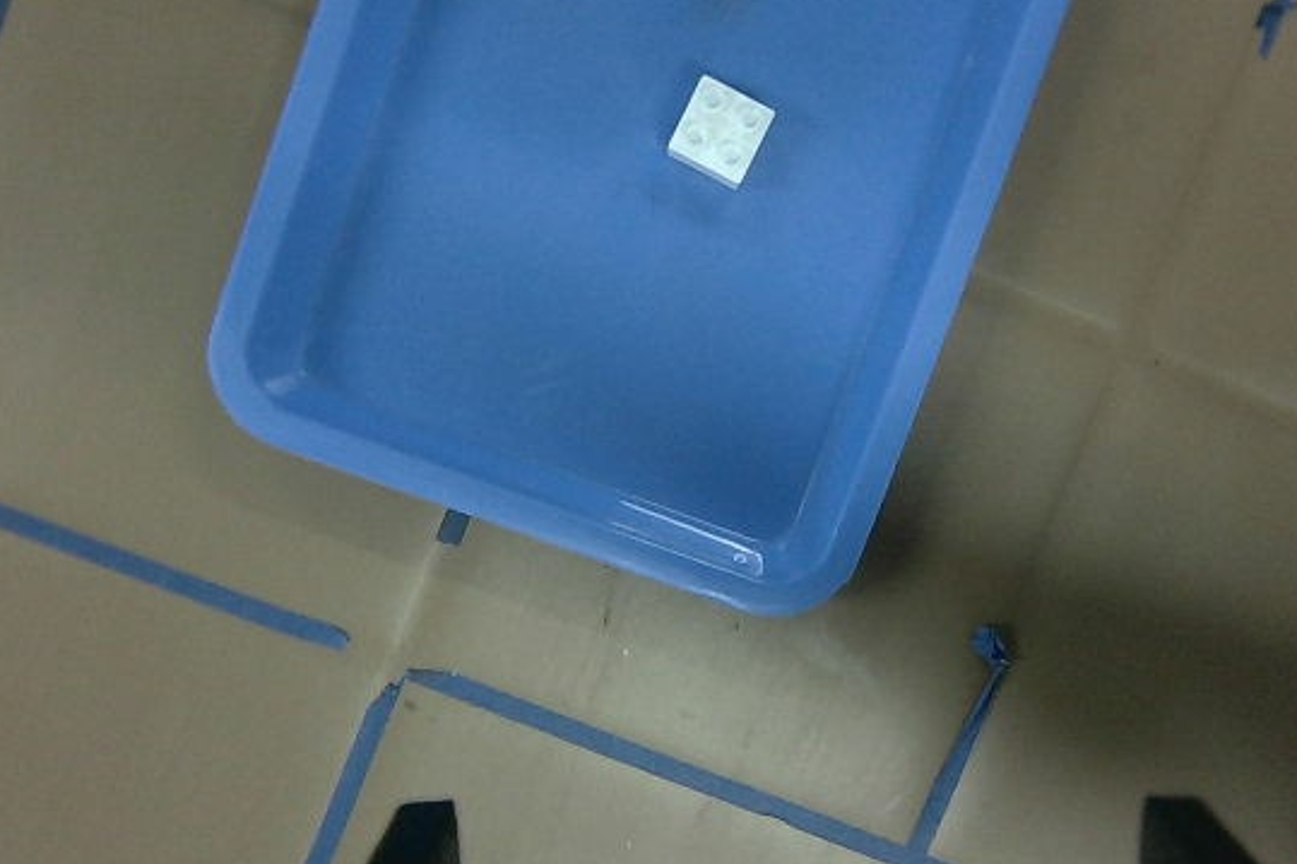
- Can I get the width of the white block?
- roughly 30 mm
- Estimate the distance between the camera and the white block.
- Close to 431 mm.
